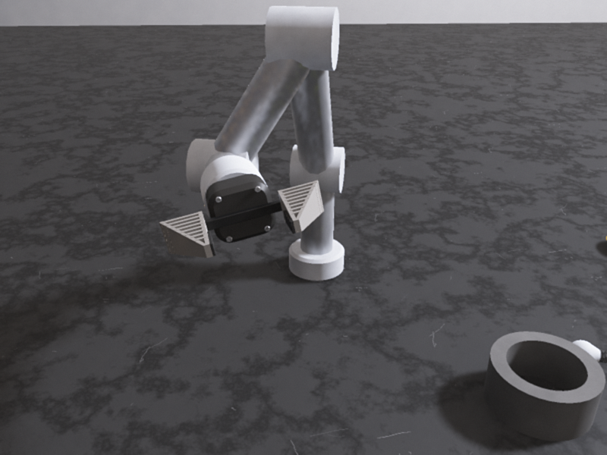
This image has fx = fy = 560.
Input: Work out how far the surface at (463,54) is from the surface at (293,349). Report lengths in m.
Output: 2.184 m
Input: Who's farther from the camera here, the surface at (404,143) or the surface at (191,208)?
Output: The surface at (404,143)
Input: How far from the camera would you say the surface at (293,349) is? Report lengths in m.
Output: 0.651 m
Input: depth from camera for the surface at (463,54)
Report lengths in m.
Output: 2.497 m
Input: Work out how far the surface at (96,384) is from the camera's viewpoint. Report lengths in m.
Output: 0.596 m
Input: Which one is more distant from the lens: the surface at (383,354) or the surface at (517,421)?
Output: The surface at (383,354)
